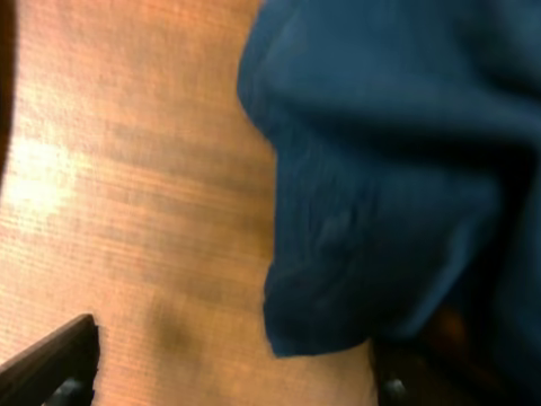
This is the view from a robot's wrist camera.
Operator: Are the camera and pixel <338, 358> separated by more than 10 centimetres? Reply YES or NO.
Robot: YES
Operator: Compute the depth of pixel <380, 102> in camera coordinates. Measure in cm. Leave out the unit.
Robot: 11.8
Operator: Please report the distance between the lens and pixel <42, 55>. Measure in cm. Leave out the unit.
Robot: 12.6
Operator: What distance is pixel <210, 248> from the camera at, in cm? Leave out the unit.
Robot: 13.4
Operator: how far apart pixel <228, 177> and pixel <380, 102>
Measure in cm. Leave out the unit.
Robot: 5.8
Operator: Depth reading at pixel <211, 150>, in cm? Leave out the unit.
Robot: 13.7
